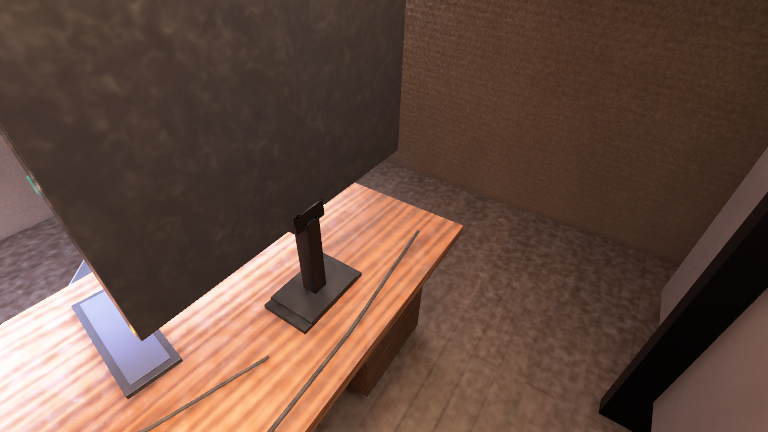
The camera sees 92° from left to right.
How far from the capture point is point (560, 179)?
264.7 cm

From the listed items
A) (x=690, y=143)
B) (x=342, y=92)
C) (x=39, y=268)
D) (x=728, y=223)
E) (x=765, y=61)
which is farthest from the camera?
(x=39, y=268)

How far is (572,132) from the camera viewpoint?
2441mm

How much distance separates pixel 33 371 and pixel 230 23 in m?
1.120

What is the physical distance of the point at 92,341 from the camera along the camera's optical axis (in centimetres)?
110.3

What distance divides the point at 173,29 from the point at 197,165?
0.235 m

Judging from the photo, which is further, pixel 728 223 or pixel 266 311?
pixel 728 223

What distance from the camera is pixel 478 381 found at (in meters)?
1.822

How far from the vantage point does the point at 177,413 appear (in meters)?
0.953

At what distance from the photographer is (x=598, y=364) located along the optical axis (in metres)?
1.909

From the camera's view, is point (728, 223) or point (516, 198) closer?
point (728, 223)

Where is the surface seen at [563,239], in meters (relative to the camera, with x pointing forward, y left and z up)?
(2.667, -1.286, -0.168)

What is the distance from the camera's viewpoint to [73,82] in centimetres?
50.7

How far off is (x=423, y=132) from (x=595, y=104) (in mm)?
1255

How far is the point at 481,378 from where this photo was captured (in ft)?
6.020

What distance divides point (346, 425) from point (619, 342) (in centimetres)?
150.6

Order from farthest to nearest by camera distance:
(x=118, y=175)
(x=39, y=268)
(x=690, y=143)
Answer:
(x=39, y=268)
(x=690, y=143)
(x=118, y=175)

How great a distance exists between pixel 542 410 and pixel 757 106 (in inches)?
73.71

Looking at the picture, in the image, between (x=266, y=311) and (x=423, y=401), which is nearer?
(x=266, y=311)

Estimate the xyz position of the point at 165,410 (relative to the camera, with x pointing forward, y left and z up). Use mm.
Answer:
(971, 570, -507)

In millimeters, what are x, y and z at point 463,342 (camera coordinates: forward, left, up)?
(1990, -425, -676)

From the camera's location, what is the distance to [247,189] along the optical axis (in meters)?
0.842

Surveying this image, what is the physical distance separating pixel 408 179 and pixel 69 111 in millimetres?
2806
